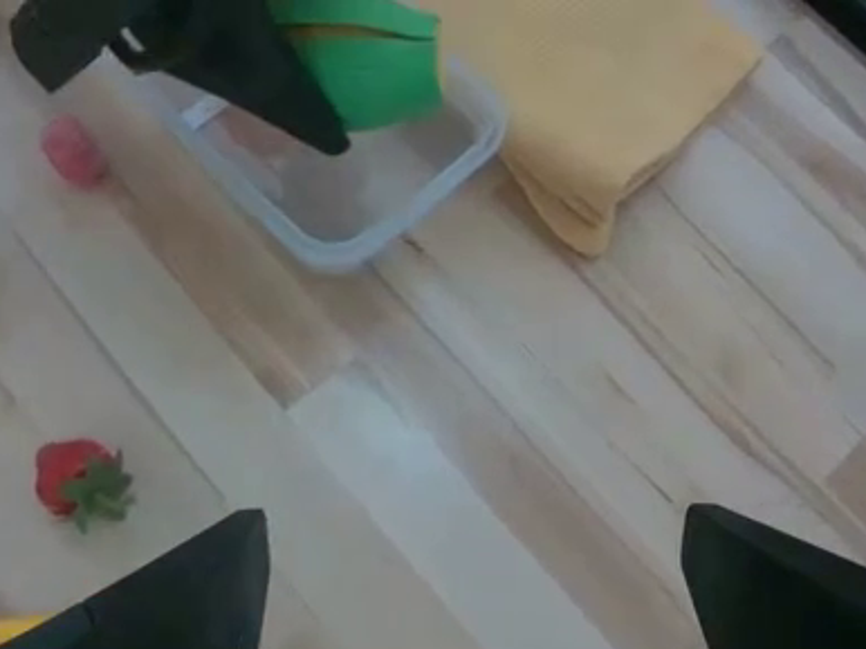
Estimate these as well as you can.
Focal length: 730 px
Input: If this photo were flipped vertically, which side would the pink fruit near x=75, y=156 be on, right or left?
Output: left
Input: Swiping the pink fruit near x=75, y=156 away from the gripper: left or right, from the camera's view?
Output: left
